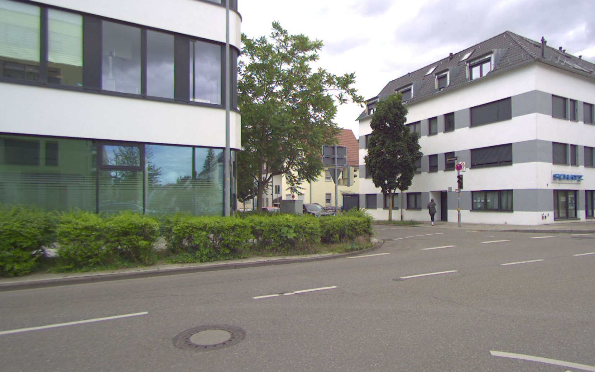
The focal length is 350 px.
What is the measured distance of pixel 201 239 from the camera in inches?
366

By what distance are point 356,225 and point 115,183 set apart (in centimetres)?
803

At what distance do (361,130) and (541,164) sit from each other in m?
16.7

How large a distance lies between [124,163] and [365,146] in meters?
25.4

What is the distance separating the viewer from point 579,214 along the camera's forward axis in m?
22.2

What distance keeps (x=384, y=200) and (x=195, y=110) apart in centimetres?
2250

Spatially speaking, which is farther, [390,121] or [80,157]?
[390,121]

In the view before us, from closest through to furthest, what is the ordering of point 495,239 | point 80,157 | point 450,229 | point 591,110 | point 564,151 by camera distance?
1. point 80,157
2. point 495,239
3. point 450,229
4. point 564,151
5. point 591,110

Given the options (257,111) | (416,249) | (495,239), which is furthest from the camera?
(257,111)

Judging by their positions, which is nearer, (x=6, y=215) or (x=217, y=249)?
(x=6, y=215)

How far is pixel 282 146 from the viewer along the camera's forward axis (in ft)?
63.5

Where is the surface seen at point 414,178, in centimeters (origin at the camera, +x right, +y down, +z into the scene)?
(950, -59, 2814)

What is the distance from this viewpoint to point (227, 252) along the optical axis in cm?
952

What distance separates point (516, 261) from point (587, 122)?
2154cm

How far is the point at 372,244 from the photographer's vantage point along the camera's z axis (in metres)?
12.5

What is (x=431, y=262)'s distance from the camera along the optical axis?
8.11m

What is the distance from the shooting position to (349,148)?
158ft

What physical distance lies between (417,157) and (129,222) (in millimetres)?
24045

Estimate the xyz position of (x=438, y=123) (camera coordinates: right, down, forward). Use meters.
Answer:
(10.58, -4.50, 26.15)

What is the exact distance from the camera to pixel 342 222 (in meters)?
11.4

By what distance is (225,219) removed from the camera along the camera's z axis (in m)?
9.42

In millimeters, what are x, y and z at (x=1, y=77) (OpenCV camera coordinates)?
(-8314, -2939, 10303)
